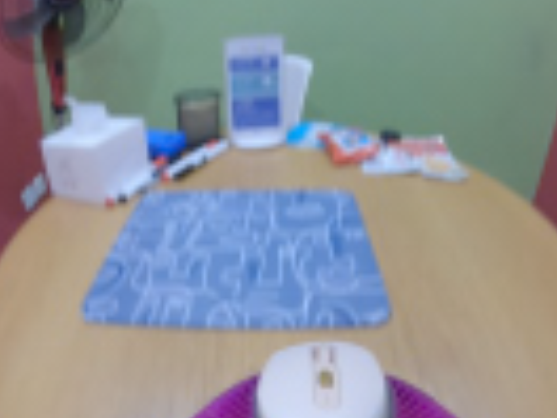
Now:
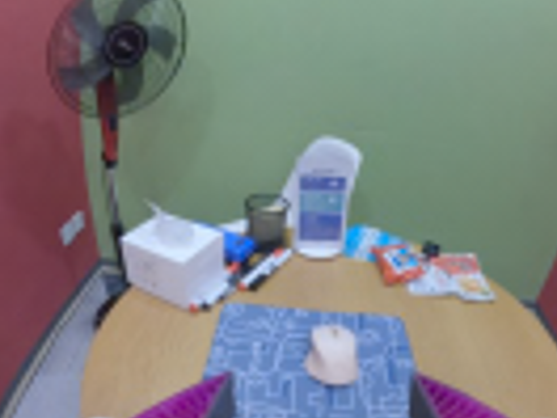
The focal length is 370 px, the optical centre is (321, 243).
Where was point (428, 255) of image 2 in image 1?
[386, 140]
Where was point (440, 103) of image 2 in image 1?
[398, 17]
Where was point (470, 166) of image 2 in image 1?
[437, 81]
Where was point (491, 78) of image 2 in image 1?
out of view
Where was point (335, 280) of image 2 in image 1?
[275, 166]
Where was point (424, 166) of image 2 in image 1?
[387, 84]
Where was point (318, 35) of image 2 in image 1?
out of view
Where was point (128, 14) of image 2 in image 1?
out of view
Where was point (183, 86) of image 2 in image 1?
[131, 30]
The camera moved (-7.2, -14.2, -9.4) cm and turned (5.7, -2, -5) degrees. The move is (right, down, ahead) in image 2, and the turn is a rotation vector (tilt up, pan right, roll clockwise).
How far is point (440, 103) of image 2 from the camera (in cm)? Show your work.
Same point in image 1: (398, 17)
Lens distortion: too large to triangulate
Depth by eye ≈ 134.8 cm
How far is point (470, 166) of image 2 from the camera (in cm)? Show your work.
Same point in image 1: (437, 81)
Lens distortion: too large to triangulate
Depth by eye ≈ 148.0 cm
